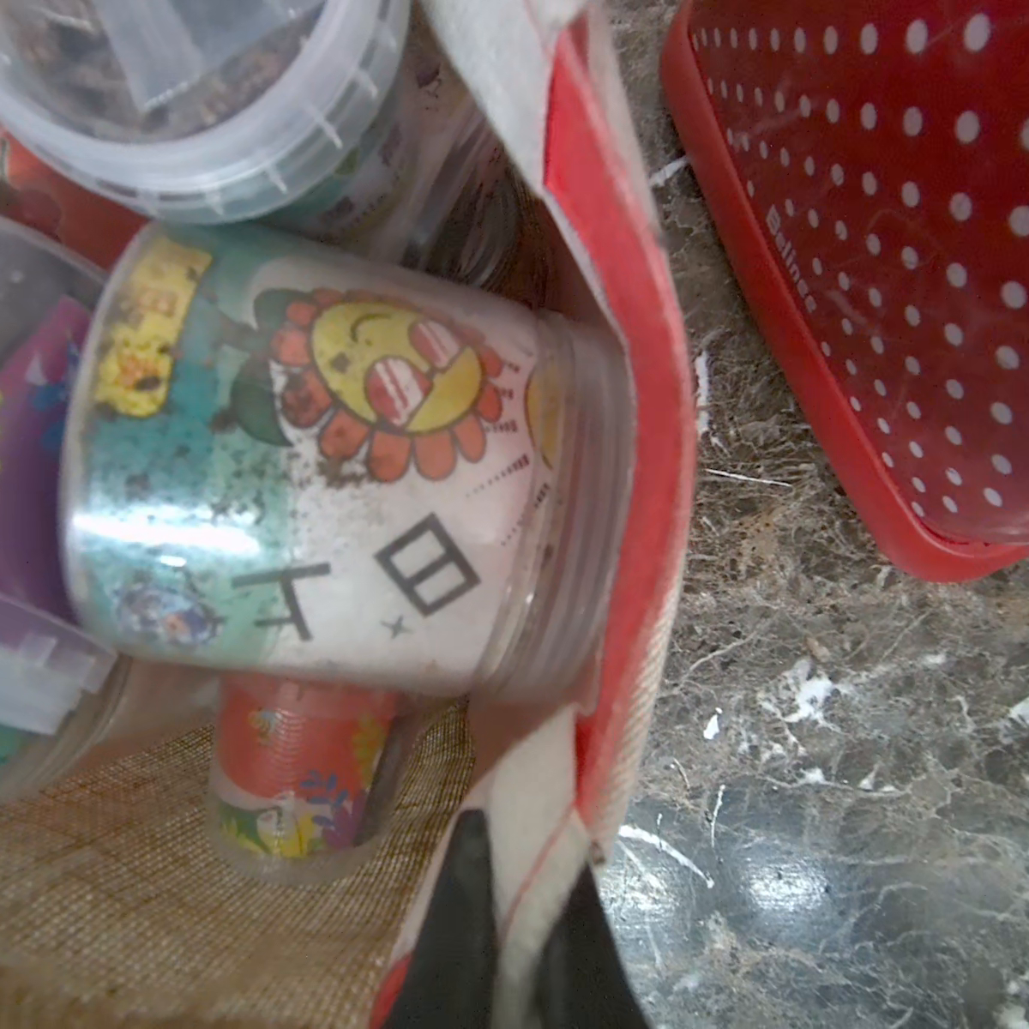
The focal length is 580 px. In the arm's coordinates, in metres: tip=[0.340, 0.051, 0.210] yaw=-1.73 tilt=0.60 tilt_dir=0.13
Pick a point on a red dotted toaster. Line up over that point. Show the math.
Red dotted toaster: pixel (985, 268)
Going straight down, the gripper lands at: (592, 663)
Offset right in the image ~ 0.107 m
Offset up in the image ~ 0.114 m
Image right, in the arm's axes = (cos(yaw), sin(yaw)) = (cos(-1.73), sin(-1.73)) = (-0.159, -0.987)
Image up, in the arm's axes = (-sin(yaw), cos(yaw)) = (0.987, -0.159)
Move = offset right * image right + offset up * image up = 0.107 * (-0.159, -0.987) + 0.114 * (0.987, -0.159) = (0.096, -0.124) m
New position = tip + move = (0.340, 0.051) + (0.096, -0.124) = (0.436, -0.073) m
Distance to move = sqrt(0.096**2 + (-0.124)**2) = 0.157 m
Lined up to begin with (within 0.02 m)? 0.157 >= 0.02, so no
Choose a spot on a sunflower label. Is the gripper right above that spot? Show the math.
Sunflower label: pixel (337, 465)
Going straight down, the gripper lands at: (592, 663)
Offset right in the image ~ -0.025 m
Offset up in the image ~ 0.056 m
Image right, in the arm's axes = (cos(yaw), sin(yaw)) = (cos(-1.73), sin(-1.73)) = (-0.159, -0.987)
Image up, in the arm's axes = (-sin(yaw), cos(yaw)) = (0.987, -0.159)
Move = offset right * image right + offset up * image up = -0.025 * (-0.159, -0.987) + 0.056 * (0.987, -0.159) = (0.059, 0.016) m
New position = tip + move = (0.340, 0.051) + (0.059, 0.016) = (0.399, 0.067) m
Distance to move = sqrt(0.059**2 + 0.016**2) = 0.061 m
Lined up (within 0.02 m)? 0.061 >= 0.02, so no
